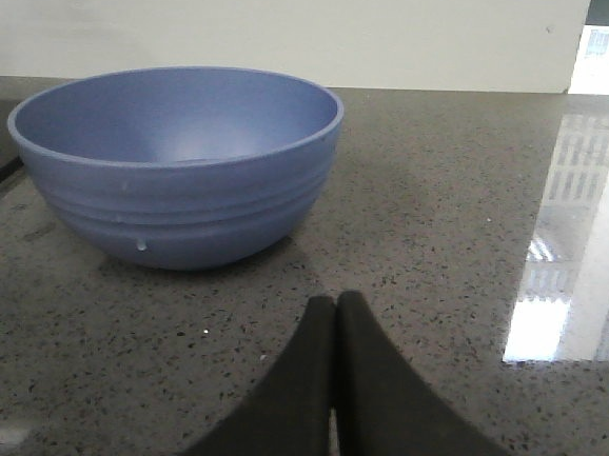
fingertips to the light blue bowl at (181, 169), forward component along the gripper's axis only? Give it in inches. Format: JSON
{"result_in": 3.0}
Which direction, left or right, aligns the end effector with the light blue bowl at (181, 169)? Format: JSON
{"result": "left"}
